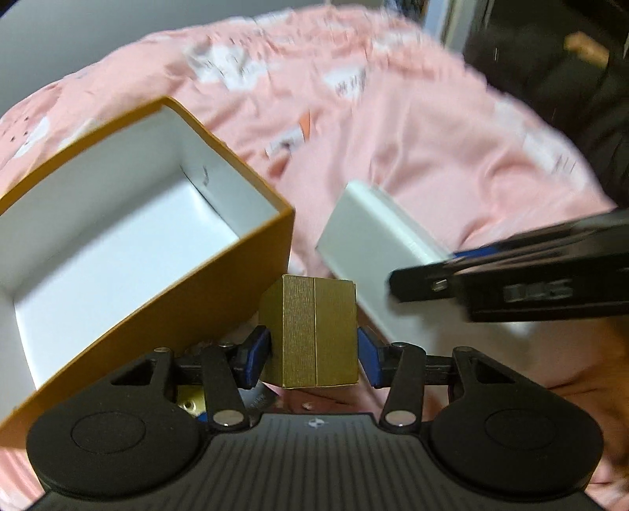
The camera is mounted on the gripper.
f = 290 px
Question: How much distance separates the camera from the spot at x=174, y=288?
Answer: About 14.6 centimetres.

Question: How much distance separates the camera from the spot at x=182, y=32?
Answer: About 64.4 centimetres.

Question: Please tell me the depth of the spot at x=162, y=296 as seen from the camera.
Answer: About 14.2 centimetres.

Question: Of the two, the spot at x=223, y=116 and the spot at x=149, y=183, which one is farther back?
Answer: The spot at x=223, y=116.

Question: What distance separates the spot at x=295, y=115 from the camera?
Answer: About 37.9 centimetres.

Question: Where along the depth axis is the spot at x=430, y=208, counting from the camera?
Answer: About 21.6 centimetres.

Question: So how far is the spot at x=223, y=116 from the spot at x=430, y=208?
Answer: About 32.3 centimetres.

